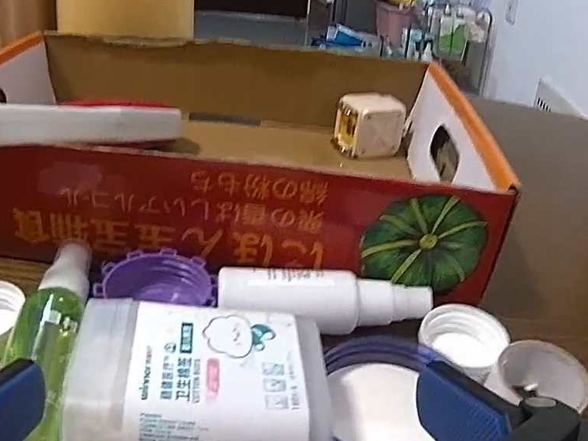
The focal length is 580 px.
Prompt: In camera depth, does carrying the small cream cube located at <369, 124> to the red cardboard box located at <201, 215> take it farther from the lens or closer to the lens?
A. farther B. closer
Response: B

Prompt: In image coordinates, must the small cream cube located at <369, 124> move up or down to reach the purple lid located at <152, 275>?
A. up B. down
Response: B

Prompt: Horizontally in the photo, is the path from the small cream cube located at <369, 124> to the purple lid located at <152, 275> to the right or to the left?
A. right B. left
Response: B

Prompt: In image coordinates, must the blue-rimmed lid located at <378, 413> move up or down to reach the red cardboard box located at <201, 215>?
A. up B. down
Response: A

Prompt: To put the blue-rimmed lid located at <378, 413> where the green spray bottle located at <44, 329> is, should it go right or left in the photo?
A. left B. right
Response: A

Prompt: Camera directions only: what left/right, up/down and forward/back move takes the white spray bottle located at <321, 299> to the purple lid located at <152, 275>?
A. left: 7.4 centimetres, up: 0.8 centimetres and forward: 2.5 centimetres B. right: 7.4 centimetres, up: 0.8 centimetres and forward: 2.5 centimetres
Response: A

Prompt: Quick one: in the image, is the label right of the green spray bottle located at <44, 329> or left of it?
A. right B. left
Response: A

